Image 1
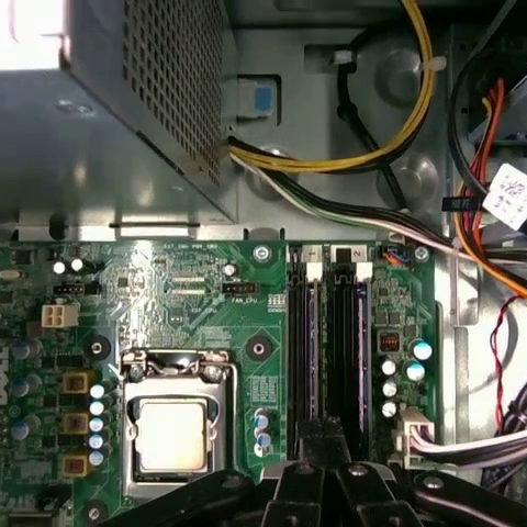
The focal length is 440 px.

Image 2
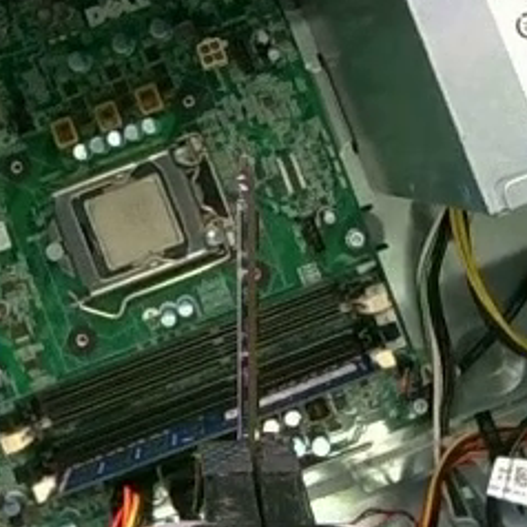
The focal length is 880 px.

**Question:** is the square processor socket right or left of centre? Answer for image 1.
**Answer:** Left.

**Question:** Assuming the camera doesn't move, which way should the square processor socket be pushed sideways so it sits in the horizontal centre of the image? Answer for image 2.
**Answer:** Right.

